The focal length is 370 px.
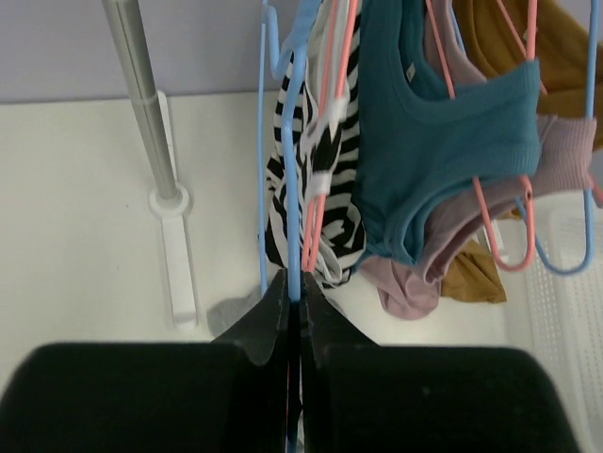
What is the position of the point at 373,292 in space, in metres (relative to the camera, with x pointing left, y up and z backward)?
(-0.108, -0.095, -0.564)

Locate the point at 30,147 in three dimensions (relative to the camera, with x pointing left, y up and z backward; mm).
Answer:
(402, 121, -536)

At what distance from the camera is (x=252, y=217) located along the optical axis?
0.565 m

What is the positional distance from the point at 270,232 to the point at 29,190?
34.8 centimetres

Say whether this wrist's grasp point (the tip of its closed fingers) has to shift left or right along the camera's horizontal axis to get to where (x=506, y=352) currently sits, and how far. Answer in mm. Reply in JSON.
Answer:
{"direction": "right", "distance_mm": 21}

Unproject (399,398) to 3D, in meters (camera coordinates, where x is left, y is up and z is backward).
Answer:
(-0.008, -0.014, -0.031)

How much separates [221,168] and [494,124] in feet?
1.393

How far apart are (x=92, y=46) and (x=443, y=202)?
48.8cm

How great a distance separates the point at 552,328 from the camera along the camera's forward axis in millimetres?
527

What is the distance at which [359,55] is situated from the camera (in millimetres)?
459

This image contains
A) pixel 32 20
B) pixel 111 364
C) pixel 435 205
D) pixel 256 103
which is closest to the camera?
pixel 111 364

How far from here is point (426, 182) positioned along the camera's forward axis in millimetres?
333

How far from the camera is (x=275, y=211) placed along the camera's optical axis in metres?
0.525

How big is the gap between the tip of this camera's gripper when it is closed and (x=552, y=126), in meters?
0.204

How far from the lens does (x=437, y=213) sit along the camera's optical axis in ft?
1.167

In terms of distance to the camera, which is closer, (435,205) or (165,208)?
(435,205)

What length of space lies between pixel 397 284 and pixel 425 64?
31.9cm

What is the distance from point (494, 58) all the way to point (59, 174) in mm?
578

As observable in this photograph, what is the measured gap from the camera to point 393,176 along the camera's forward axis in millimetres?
417

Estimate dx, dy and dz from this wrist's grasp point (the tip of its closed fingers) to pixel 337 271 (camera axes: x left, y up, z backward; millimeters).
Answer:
(-35, -20, -204)

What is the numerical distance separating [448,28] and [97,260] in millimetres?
498

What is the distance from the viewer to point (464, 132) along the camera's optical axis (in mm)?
276

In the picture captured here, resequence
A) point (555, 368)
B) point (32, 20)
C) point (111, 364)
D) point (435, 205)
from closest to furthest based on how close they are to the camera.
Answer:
point (111, 364), point (435, 205), point (32, 20), point (555, 368)

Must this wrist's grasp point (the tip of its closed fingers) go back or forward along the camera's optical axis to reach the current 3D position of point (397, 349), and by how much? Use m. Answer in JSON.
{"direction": "back", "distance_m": 0.115}

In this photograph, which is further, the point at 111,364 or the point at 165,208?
the point at 165,208

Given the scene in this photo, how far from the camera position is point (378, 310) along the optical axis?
0.556 metres

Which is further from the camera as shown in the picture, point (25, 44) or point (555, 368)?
point (555, 368)
